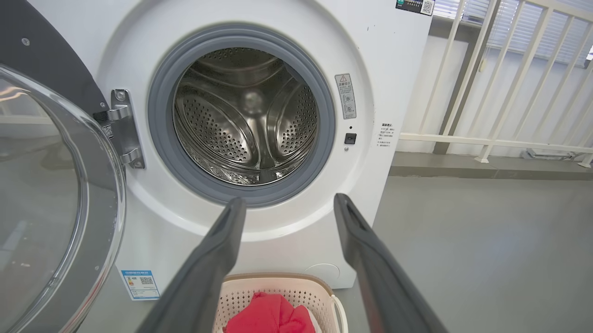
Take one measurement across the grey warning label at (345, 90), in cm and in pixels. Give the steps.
Real size ≈ 7.7 cm
Endpoints: (342, 74), (351, 118)
Apparent size = √((351 - 342)² + (118 - 74)²) = 45 px
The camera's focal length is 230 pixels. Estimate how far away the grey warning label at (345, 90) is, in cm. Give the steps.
Distance from the camera = focal length · real size / apparent size = 230 · 7.7 / 45 = 39.4 cm
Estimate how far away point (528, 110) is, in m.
1.244
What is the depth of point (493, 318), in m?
0.549
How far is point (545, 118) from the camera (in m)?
1.263
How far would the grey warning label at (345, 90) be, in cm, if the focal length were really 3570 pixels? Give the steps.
Distance from the camera = focal length · real size / apparent size = 3570 · 7.7 / 45 = 610.9 cm
